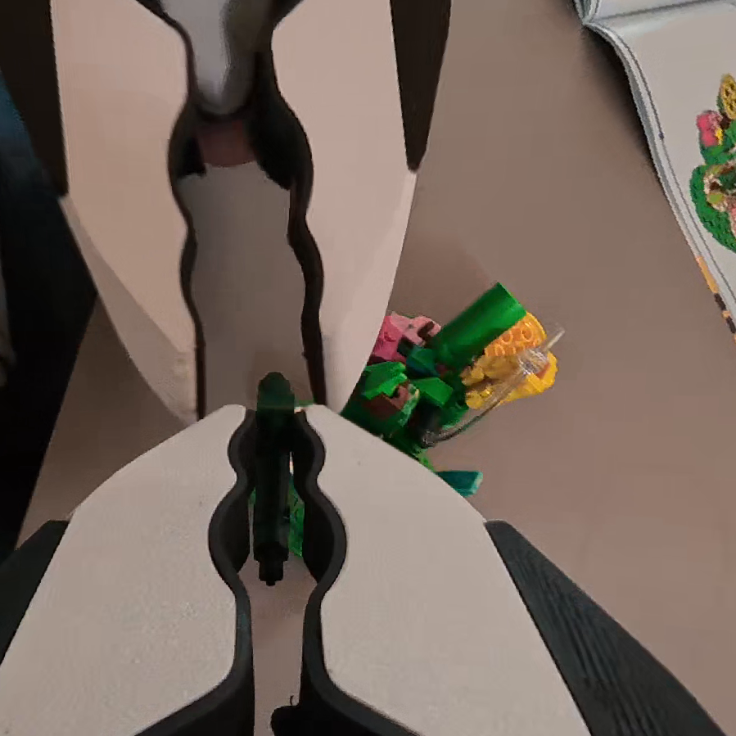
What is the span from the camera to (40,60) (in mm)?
134

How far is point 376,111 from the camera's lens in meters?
0.149

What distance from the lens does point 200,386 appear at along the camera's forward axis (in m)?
0.144

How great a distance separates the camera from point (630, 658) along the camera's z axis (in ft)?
0.249

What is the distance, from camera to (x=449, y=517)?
0.096 meters

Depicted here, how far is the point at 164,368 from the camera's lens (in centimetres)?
14.1

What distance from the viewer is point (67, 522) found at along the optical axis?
8.7 centimetres

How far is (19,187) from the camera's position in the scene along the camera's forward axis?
1.140ft
